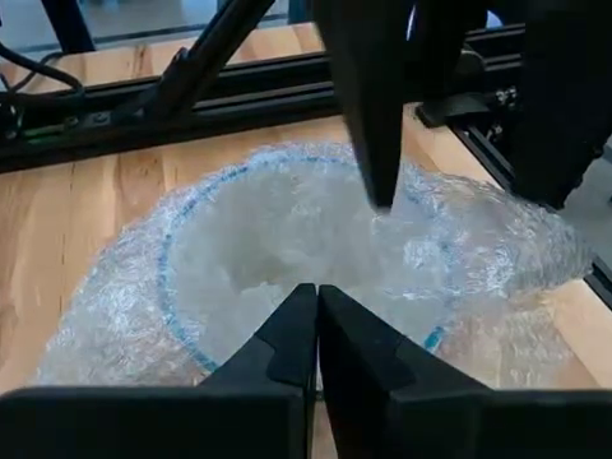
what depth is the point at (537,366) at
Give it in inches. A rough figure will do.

Approx. 8 in

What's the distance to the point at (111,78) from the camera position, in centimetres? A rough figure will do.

Approx. 36 cm

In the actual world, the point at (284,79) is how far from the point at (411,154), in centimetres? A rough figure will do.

Approx. 13 cm

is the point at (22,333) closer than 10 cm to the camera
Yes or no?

No

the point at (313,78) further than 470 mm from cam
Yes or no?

No

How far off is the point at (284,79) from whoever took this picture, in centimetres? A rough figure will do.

Approx. 36 cm

